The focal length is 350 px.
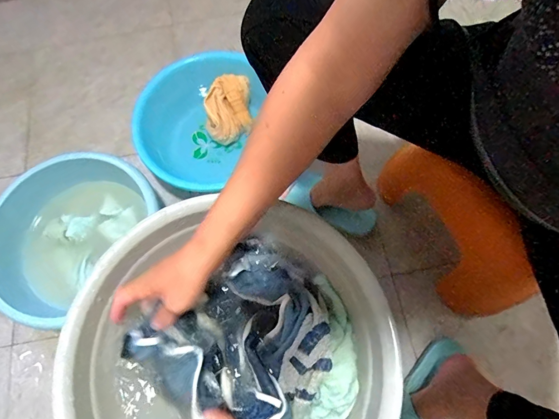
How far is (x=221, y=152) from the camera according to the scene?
795 millimetres

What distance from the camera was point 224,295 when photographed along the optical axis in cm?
41.7

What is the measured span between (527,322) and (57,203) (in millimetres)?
926

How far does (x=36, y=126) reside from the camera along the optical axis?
80.0cm

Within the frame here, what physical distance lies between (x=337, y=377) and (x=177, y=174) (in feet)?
1.788

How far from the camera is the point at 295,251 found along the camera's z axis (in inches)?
16.82

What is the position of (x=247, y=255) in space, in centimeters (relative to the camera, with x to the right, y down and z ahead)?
(-4.0, 5.6, 42.7)

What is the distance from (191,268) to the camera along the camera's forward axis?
0.331m

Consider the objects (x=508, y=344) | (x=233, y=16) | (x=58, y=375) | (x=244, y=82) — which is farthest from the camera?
(x=233, y=16)

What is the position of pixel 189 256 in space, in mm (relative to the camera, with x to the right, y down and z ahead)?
(-87, 46, 331)

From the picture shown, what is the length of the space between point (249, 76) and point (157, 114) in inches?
8.85

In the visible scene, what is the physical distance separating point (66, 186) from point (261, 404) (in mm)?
574

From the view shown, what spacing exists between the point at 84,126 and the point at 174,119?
0.234 metres

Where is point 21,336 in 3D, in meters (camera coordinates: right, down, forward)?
(-0.514, 0.253, 0.672)

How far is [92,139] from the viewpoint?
2.643ft

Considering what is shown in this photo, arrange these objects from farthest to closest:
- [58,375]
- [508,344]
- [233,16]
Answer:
[233,16], [508,344], [58,375]

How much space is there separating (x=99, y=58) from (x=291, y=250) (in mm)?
784

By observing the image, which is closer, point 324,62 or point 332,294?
point 324,62

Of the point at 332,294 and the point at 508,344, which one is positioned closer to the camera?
the point at 332,294

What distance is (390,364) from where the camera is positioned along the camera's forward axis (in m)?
0.342

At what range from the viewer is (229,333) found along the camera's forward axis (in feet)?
1.337

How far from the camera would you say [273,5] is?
42.2 cm

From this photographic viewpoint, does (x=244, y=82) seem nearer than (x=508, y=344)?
No
